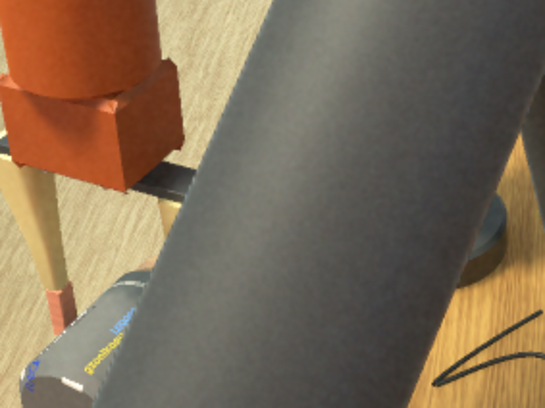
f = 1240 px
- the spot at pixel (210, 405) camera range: 280 millimeters
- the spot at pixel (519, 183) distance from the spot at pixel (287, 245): 804 millimeters
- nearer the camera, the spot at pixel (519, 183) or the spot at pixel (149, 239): the spot at pixel (519, 183)
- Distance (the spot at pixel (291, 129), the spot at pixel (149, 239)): 2233 millimeters
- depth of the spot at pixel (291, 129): 290 millimeters
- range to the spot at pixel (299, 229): 284 millimeters
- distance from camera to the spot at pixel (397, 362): 294 millimeters
